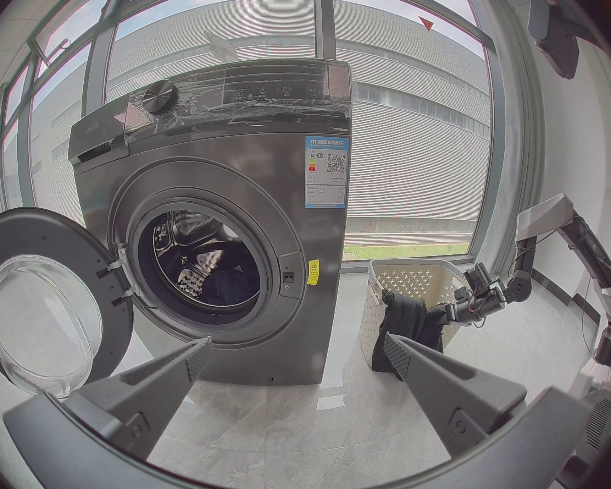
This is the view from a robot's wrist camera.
What is the distance between the cream laundry basket @ 416,276 and the dark garment @ 409,323, measured point to point, in mm?

approx. 330 mm

Could you check if the surface at 226,384 is closer to the camera than 300 mm?

no

I want the one farther from the camera, the grey washing machine @ 238,188 or the cream laundry basket @ 416,276.

the cream laundry basket

Can you tell me which is farther away, the surface at 199,88 or the dark garment @ 409,323?

the dark garment @ 409,323

Is it the surface at 362,307 or the surface at 137,263 that's closer to the camera?

the surface at 137,263

Find the distance between the surface at 184,201 and the grey washing machine @ 238,188. Report lengths in mm.

approx. 100 mm

